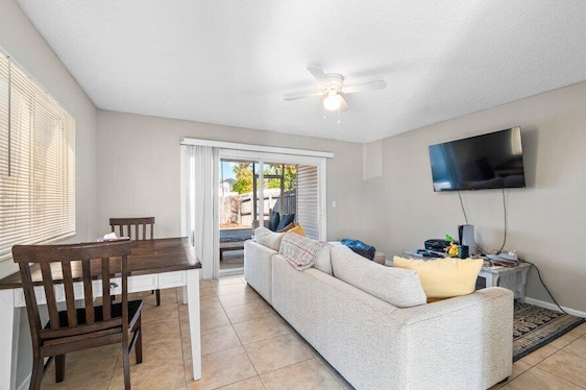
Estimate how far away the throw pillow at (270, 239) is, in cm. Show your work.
Edge pixels: (254, 233), (280, 242)
True size ≈ 32.8 cm
Size in the image = √((280 − 254)² + (242 − 233)²) = 28 px
Focal length ≈ 280 px
Distance from the camera = focal length × true size ÷ size in the image = 280 × 32.8 ÷ 28 = 328.0 cm
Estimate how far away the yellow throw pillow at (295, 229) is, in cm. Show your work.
Edge pixels: (286, 231), (306, 236)
True size ≈ 25.1 cm
Size in the image = √((306 − 286)² + (236 − 231)²) = 21 px
Distance from the camera = focal length × true size ÷ size in the image = 280 × 25.1 ÷ 21 = 334.7 cm
